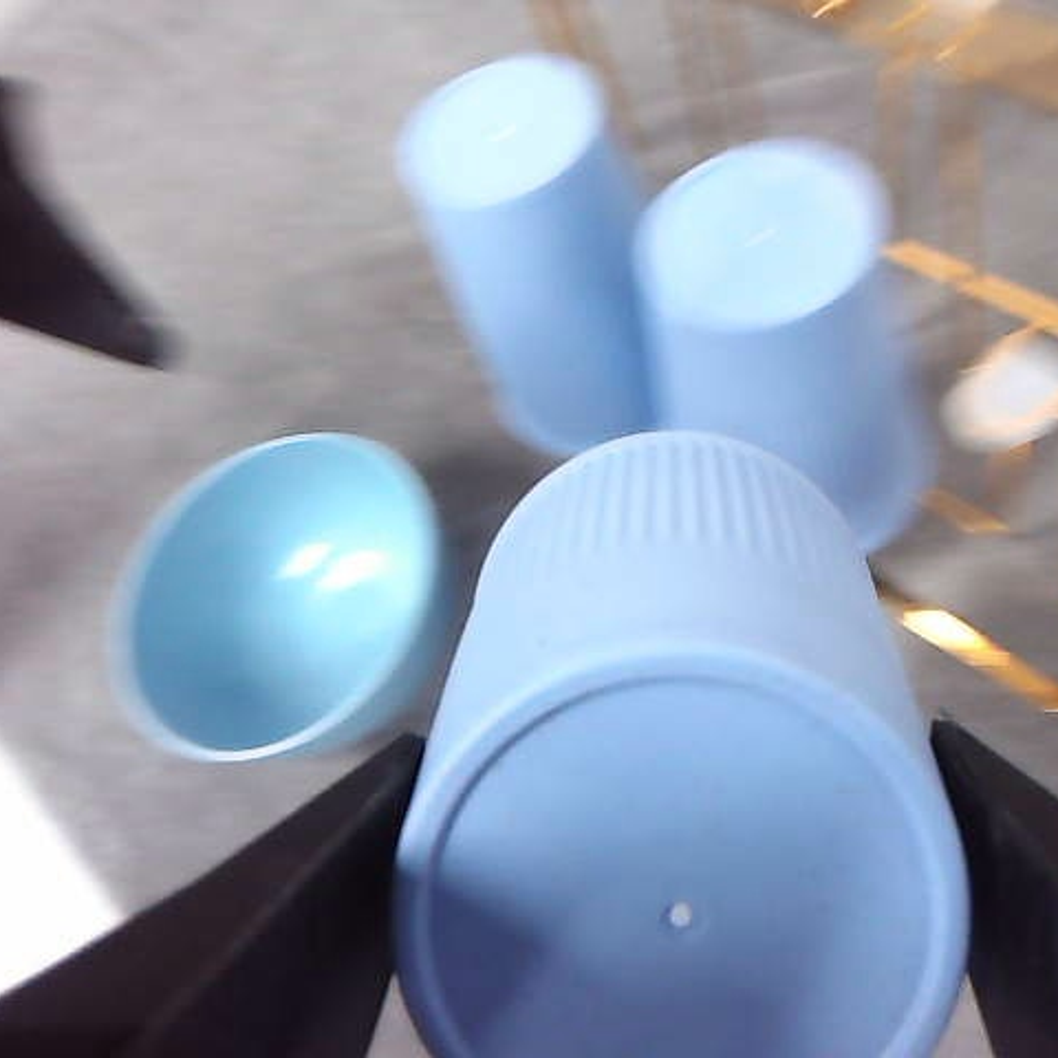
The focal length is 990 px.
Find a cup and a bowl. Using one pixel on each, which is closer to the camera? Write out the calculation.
Cup: pixel (679, 847), depth ≈ 9.2 cm
Bowl: pixel (283, 622), depth ≈ 36.2 cm
Compare the depths: 9.2 < 36.2
Closer to the camera: cup
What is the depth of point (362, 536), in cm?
36.9
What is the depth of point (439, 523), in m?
0.368
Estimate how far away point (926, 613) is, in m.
0.326
